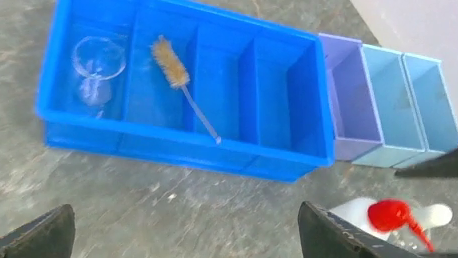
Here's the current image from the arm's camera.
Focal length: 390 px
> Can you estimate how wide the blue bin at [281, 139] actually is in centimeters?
20.6
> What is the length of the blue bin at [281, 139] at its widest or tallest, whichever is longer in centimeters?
34.8
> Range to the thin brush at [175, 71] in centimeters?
50.2
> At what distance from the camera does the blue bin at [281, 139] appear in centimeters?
56.6
